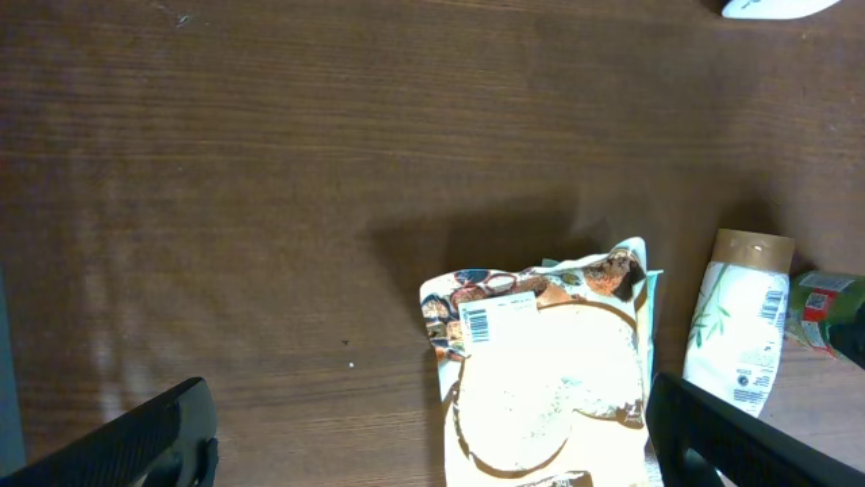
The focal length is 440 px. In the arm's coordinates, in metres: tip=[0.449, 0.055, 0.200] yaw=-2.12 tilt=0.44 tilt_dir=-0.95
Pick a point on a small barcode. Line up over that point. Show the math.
Small barcode: pixel (476, 317)
Going straight down, the gripper lands at: (374, 278)
Offset right in the picture ≈ 0.062 m
Offset up in the picture ≈ -0.021 m
Picture right, in the arm's axes = (cos(yaw), sin(yaw)) = (cos(-2.12), sin(-2.12)) = (-0.522, -0.853)
Picture up, in the arm's axes = (-sin(yaw), cos(yaw)) = (0.853, -0.522)
Move = offset right × picture right + offset up × picture up = 0.062 × (-0.522, -0.853) + (-0.021) × (0.853, -0.522) = (-0.050, -0.042) m
New position = tip + move = (0.449, 0.055) + (-0.050, -0.042) = (0.399, 0.013) m
Distance to move = √((-0.050)² + (-0.042)²) = 0.065 m
Lined up already (within 0.02 m)? 0.065 ≥ 0.02, so no
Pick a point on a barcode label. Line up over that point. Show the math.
Barcode label: pixel (821, 282)
Going straight down, the gripper lands at: (374, 278)
Offset right in the picture ≈ 0.345 m
Offset up in the picture ≈ -0.003 m
Picture right, in the arm's axes = (cos(yaw), sin(yaw)) = (cos(-2.12), sin(-2.12)) = (-0.522, -0.853)
Picture up, in the arm's axes = (-sin(yaw), cos(yaw)) = (0.853, -0.522)
Move = offset right × picture right + offset up × picture up = 0.345 × (-0.522, -0.853) + (-0.003) × (0.853, -0.522) = (-0.183, -0.293) m
New position = tip + move = (0.449, 0.055) + (-0.183, -0.293) = (0.266, -0.238) m
Distance to move = √((-0.183)² + (-0.293)²) = 0.345 m
Lined up already (within 0.02 m)? 0.345 ≥ 0.02, so no
